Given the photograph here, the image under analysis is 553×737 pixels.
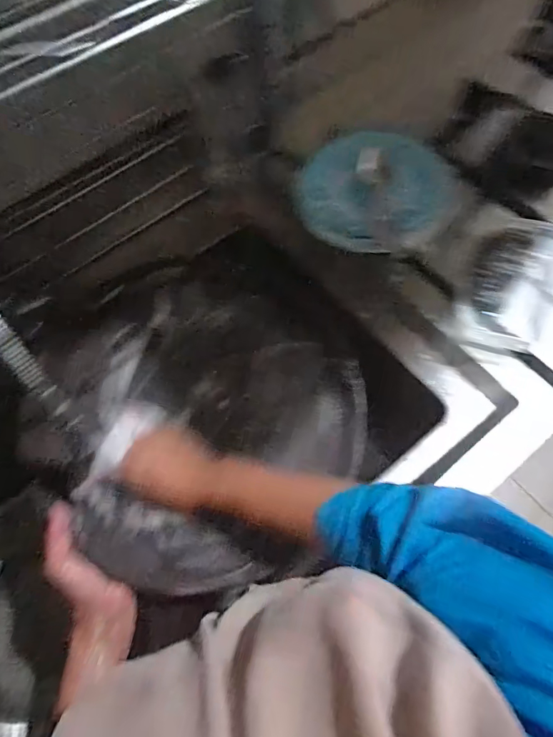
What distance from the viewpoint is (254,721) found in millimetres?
226

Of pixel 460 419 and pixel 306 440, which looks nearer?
pixel 306 440

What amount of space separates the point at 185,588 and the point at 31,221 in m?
0.456

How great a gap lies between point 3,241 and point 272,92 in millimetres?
413

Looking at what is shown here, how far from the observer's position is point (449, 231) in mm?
606

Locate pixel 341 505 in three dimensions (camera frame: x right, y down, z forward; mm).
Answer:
(53, 112, 391)

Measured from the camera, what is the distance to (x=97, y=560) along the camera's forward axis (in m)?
0.469

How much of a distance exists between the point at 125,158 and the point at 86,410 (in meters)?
0.335

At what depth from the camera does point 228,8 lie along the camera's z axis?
0.589 m

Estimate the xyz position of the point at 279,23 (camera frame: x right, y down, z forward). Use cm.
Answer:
(0.4, -45.1, 62.7)

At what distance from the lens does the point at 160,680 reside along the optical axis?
302 mm

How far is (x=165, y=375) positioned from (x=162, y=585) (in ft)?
0.704

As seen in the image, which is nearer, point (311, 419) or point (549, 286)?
point (311, 419)

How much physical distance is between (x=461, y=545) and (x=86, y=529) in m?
0.363

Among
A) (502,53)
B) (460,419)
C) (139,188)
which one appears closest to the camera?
(460,419)

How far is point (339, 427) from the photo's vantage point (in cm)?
50.7

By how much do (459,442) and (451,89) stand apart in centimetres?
57.8

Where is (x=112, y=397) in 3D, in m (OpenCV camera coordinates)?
(-0.178, 0.031, 0.520)

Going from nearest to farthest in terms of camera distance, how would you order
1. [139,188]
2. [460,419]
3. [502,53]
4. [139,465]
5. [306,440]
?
[139,465]
[306,440]
[460,419]
[139,188]
[502,53]

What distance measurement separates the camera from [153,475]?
453mm

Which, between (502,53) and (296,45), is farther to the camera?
(502,53)

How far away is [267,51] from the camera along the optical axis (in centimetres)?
63.8

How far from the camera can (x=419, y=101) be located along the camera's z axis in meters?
0.776
